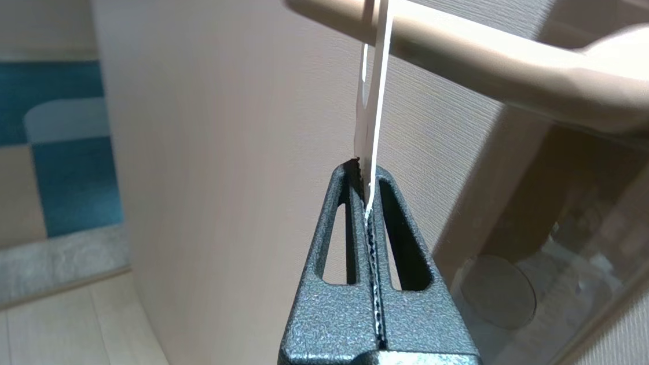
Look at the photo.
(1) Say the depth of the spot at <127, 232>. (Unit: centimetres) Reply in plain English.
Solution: The depth at the spot at <127, 232> is 103.9 cm.
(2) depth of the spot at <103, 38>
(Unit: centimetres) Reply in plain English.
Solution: The z-distance from the camera to the spot at <103, 38> is 74.1 cm.
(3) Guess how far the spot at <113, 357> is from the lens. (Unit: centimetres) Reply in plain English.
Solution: As far as I can tell, the spot at <113, 357> is 95.4 cm from the camera.
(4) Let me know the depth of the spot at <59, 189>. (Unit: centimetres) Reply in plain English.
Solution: Measured from the camera, the spot at <59, 189> is 142.8 cm away.
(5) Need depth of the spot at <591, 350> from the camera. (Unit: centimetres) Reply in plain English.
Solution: The depth of the spot at <591, 350> is 15.5 cm.
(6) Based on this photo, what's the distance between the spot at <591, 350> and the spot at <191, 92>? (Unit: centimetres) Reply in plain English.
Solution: The segment joining the spot at <591, 350> and the spot at <191, 92> has a length of 43.4 cm.
